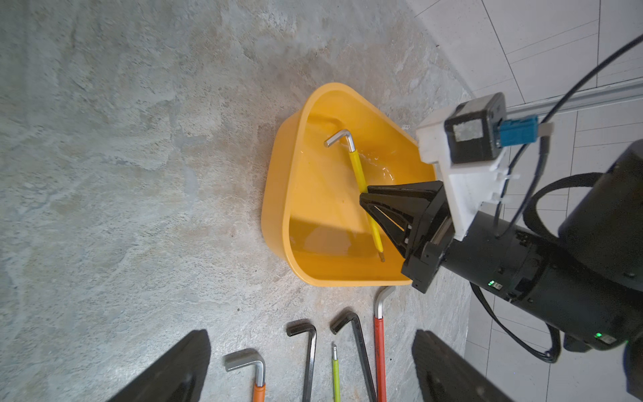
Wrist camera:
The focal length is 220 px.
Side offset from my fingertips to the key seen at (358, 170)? 56 millimeters to the right.
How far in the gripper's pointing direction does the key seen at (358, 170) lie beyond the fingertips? Approx. 197 millimeters.
